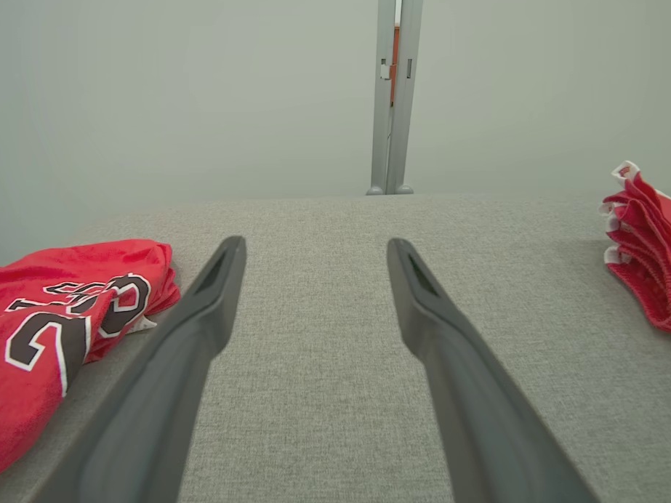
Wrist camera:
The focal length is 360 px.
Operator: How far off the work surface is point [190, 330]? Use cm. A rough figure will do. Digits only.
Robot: 15
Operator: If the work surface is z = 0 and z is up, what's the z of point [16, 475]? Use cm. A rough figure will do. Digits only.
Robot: 0
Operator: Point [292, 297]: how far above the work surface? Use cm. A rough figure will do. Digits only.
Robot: 0
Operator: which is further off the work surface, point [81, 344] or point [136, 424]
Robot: point [136, 424]
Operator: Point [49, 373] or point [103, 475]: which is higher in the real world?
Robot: point [103, 475]
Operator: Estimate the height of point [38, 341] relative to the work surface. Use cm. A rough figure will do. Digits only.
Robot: 5
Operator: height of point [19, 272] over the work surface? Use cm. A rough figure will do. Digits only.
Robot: 3
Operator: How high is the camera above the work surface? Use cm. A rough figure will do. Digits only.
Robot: 20
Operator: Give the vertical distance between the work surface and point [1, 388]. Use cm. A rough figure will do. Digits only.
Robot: 5
